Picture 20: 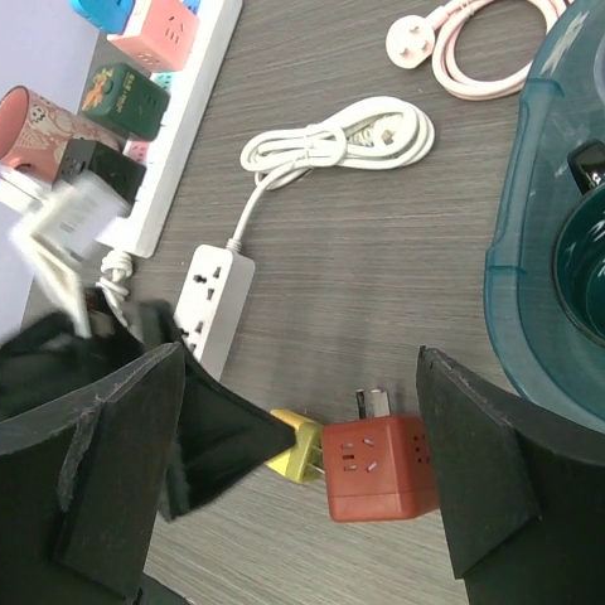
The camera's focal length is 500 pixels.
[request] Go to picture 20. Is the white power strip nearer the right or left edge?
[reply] left
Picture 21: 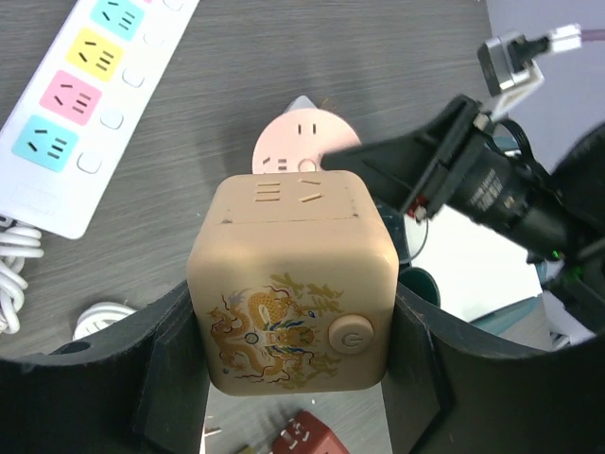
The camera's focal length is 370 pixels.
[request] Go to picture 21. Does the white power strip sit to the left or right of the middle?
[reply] left
